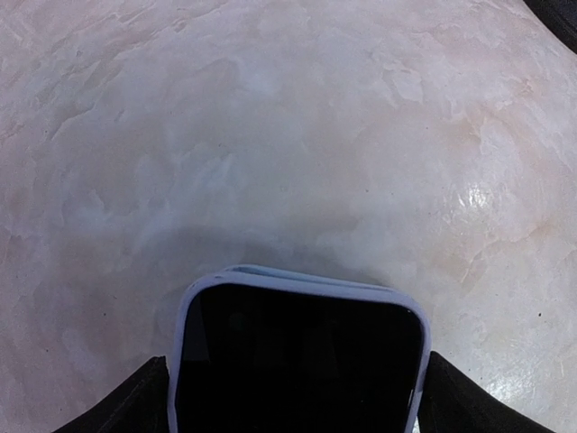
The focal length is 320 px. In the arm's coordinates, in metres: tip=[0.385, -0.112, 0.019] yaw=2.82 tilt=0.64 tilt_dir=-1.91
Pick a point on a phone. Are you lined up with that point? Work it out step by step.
Phone: pixel (275, 360)
Where the gripper would land if it went straight down: (293, 374)
Offset right in the image ≈ -0.005 m
Offset up in the image ≈ 0.008 m
Image right, in the arm's axes = (cos(yaw), sin(yaw)) = (cos(2.82), sin(2.82)) = (-0.949, 0.316)
Image up, in the arm's axes = (-sin(yaw), cos(yaw)) = (-0.316, -0.949)
Move = offset right * image right + offset up * image up = -0.005 * (-0.949, 0.316) + 0.008 * (-0.316, -0.949) = (0.002, -0.009) m
Goal = tip + move = (0.385, -0.112) + (0.002, -0.009) = (0.387, -0.121) m
Distance to move = sqrt(0.002^2 + (-0.009)^2) = 0.009 m
Lined up (within 0.02 m)? 0.009 < 0.02, so yes
